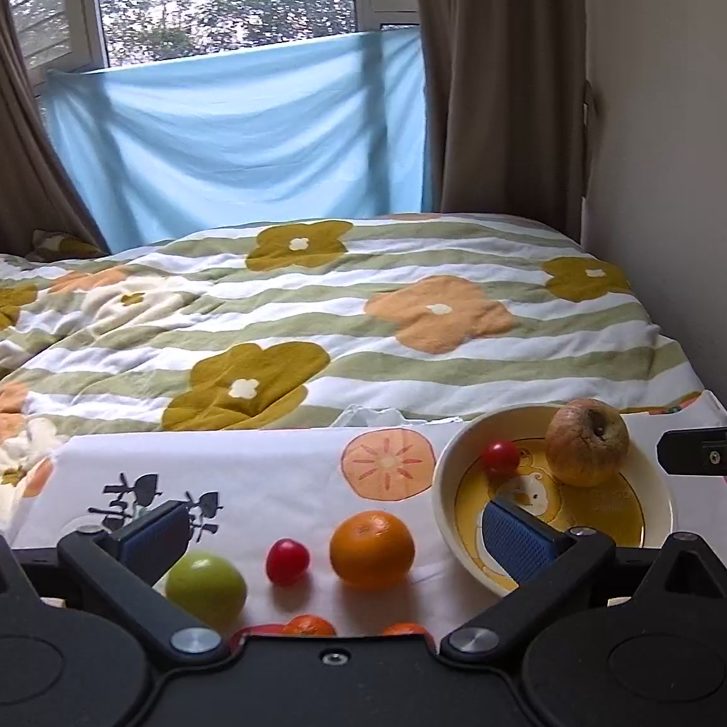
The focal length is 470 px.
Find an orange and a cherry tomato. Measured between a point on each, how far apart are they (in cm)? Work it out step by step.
Orange: pixel (372, 550), depth ≈ 29.7 cm
Cherry tomato: pixel (288, 562), depth ≈ 31.6 cm
Offset in the image plane ≈ 5.9 cm
Depth offset = 31.6 - 29.7 = 1.9 cm
Straight-line distance = sqrt(offset in the image plane^2 + depth offset^2) = sqrt(5.9^2 + 1.9^2) = 6.2 cm
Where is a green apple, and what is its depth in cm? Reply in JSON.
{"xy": [207, 586], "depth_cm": 27.9}
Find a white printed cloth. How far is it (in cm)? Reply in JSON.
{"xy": [242, 485], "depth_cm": 39.8}
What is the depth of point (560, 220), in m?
1.364
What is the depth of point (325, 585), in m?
0.321
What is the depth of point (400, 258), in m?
1.088
